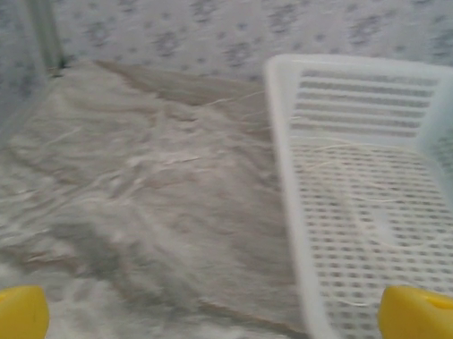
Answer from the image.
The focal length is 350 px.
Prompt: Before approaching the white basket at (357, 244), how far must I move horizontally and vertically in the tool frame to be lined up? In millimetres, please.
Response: right: 147 mm, then down: 144 mm

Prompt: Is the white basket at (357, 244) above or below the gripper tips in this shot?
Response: above

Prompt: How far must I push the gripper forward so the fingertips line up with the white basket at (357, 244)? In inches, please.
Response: about 9 in

